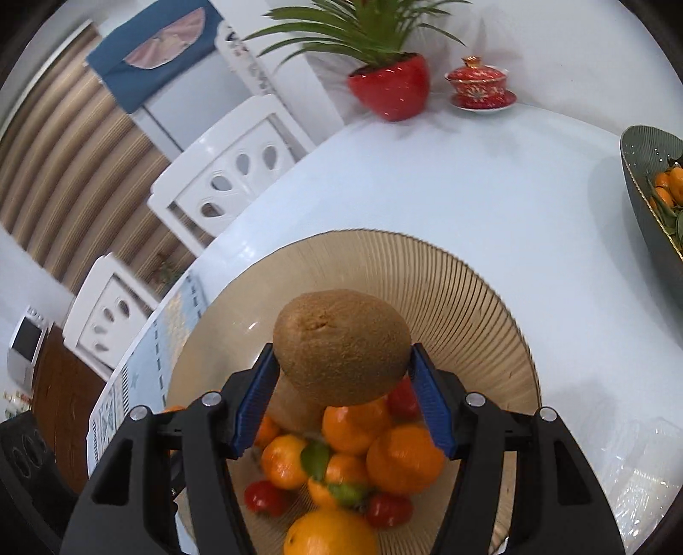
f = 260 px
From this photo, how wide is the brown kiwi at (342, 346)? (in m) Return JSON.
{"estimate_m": 0.054}
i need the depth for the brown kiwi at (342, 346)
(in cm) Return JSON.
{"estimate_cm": 9.0}
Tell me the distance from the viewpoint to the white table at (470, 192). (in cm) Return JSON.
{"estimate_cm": 25.5}
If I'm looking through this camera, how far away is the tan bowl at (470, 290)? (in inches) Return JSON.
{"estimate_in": 5.1}
